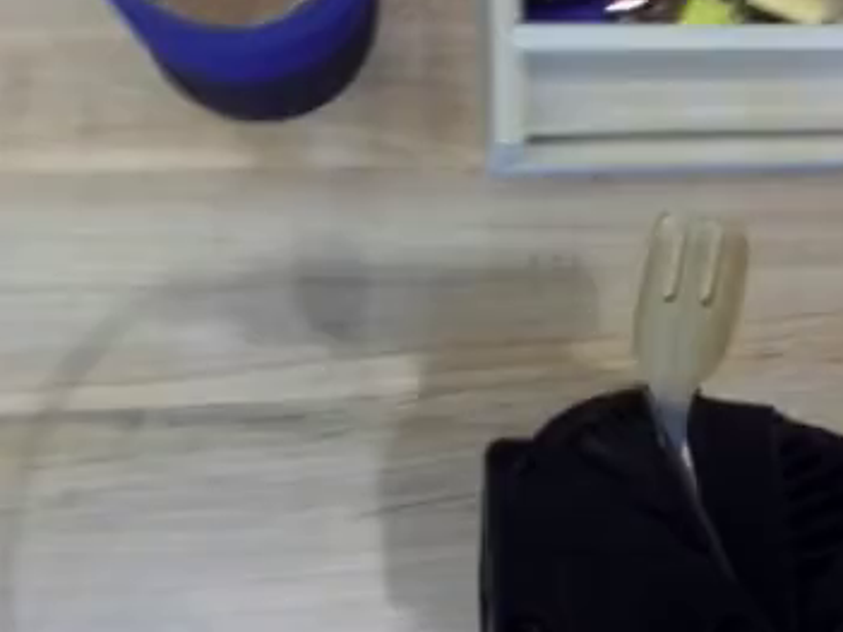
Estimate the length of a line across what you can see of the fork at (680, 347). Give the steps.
Actual size ≈ 2.0 cm
Endpoints: (631, 338), (723, 355)
Size in the image = √((723 - 631)² + (355 - 338)²) = 94 px
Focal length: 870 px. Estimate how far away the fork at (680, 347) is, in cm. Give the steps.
Depth = focal length · actual size / size in the image = 870 · 2.0 / 94 = 18.5 cm
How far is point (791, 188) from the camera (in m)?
0.369
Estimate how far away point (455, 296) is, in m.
0.351
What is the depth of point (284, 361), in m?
0.342
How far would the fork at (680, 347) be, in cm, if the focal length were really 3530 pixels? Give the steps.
Depth = focal length · actual size / size in the image = 3530 · 2.0 / 94 = 75.1 cm
